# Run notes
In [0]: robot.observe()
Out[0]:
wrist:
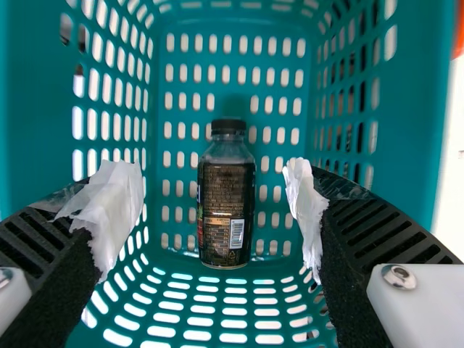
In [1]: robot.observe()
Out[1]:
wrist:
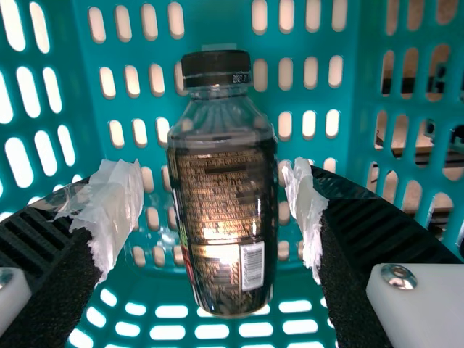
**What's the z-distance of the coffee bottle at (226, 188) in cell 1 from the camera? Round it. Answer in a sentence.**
I'd estimate 0.15 m.

